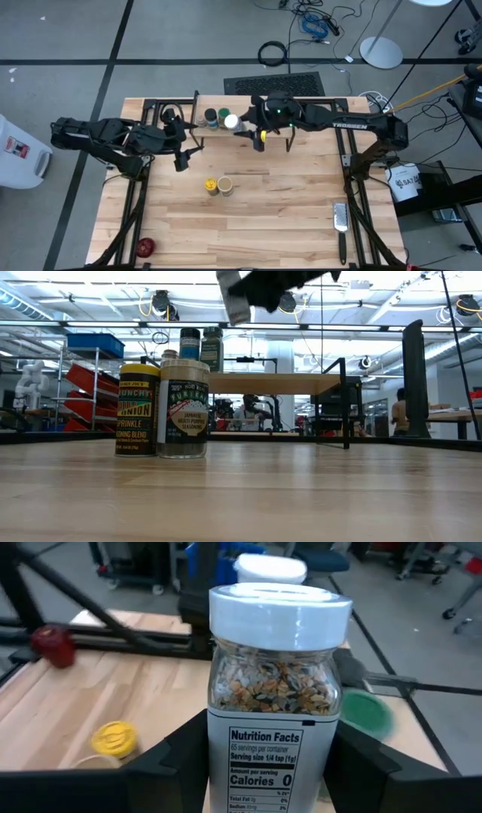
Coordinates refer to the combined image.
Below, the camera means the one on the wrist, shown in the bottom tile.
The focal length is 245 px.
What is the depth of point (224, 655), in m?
0.075
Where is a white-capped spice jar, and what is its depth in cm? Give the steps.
Position in the image: (275, 692)
Edge pixels: (208, 697), (340, 700)
Apparent span = sqrt((340 - 208)**2 + (700 - 697)**2) = 132 px
Real span ~ 4.1 cm
Distance from the camera = focal length * real span / apparent span = 245 * 4.1 / 132 = 7.6 cm
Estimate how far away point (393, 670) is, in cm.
192.6
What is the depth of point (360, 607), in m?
2.701
